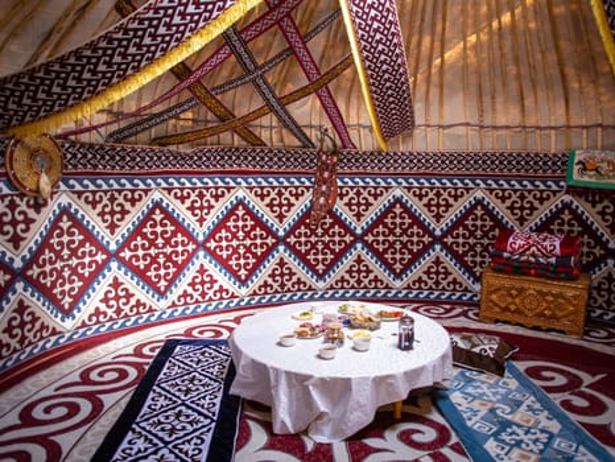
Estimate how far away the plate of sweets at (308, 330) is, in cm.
346.0
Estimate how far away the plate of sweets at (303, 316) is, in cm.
385.5
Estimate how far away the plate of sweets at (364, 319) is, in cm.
363.7
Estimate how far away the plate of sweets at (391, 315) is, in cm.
386.7
